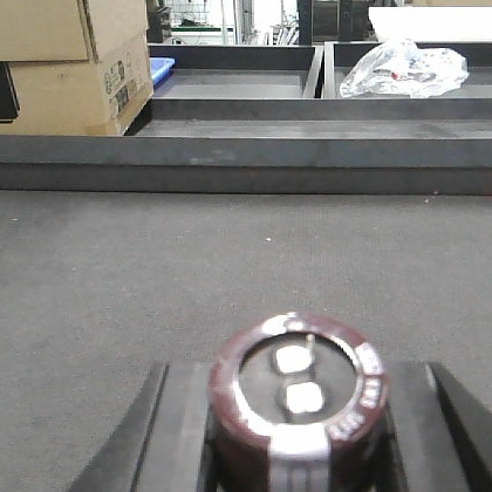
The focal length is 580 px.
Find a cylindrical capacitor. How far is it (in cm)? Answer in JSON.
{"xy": [298, 388], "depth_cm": 9.5}
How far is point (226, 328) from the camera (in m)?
0.541
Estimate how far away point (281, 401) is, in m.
0.092
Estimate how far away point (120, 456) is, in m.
0.086
